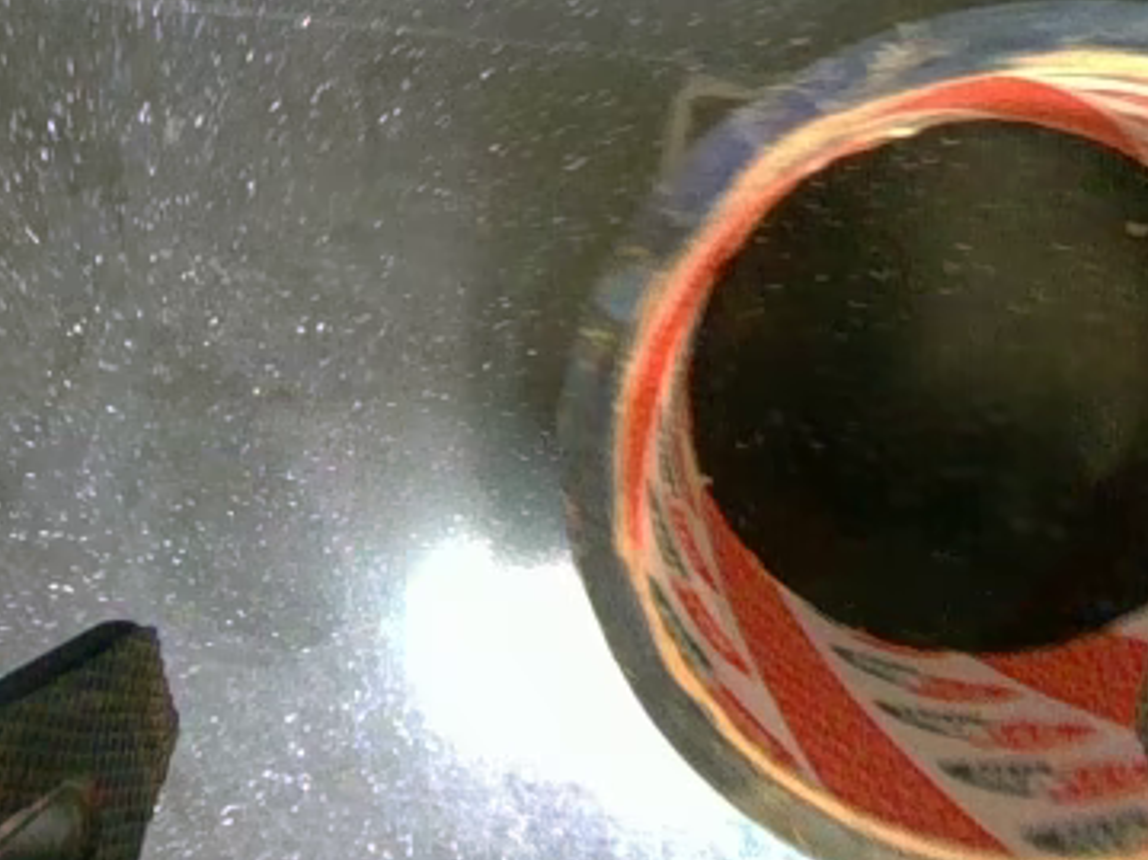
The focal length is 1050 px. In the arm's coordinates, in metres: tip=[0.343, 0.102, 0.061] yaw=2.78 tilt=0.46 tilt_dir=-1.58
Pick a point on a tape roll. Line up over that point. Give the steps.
Tape roll: pixel (759, 656)
Where the gripper would land: (679, 599)
Gap right in the image ≈ 0.008 m
Gap up in the image ≈ -0.010 m
Image right, in the arm's axes = (cos(yaw), sin(yaw)) = (cos(2.78), sin(2.78)) = (-0.935, 0.354)
Image up, in the arm's axes = (-sin(yaw), cos(yaw)) = (-0.354, -0.935)
Move = gap right · image right + gap up · image up = 0.008 · (-0.935, 0.354) + (-0.010) · (-0.354, -0.935) = (-0.004, 0.012) m
Goal = tip + move = (0.343, 0.102) + (-0.004, 0.012) = (0.339, 0.114) m
Length of the move = √((-0.004)² + 0.012²) = 0.013 m
Lined up before the move (within 0.02 m)? 0.013 < 0.02, so yes
